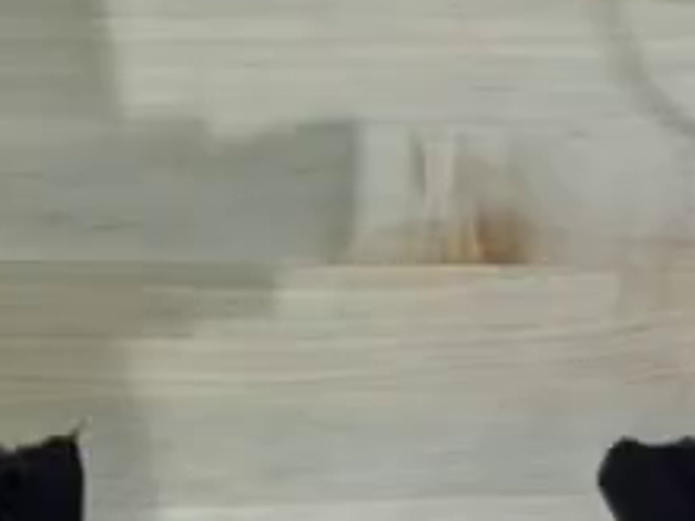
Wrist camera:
Give an estimate of the distance between point <214, 287> and point <452, 424>. Measure in mm.
Answer: 111
Estimate the distance that separates point <264, 395> and point <188, 173>. Measure in mm.
Answer: 86
Tell me the distance from the viewpoint to point <528, 36>. Measure in mm.
Answer: 418
Judging from the image, how far is point <331, 39> from point <528, 36>, in mm?
Answer: 69
Is the separation between point <401, 176> and the camera under 600mm?
Answer: Yep.
How far away from the viewer does point <452, 424> sit, in mm?
Answer: 448
Give the depth of point <188, 173> relative to the camera. Measure in mm.
Answer: 382
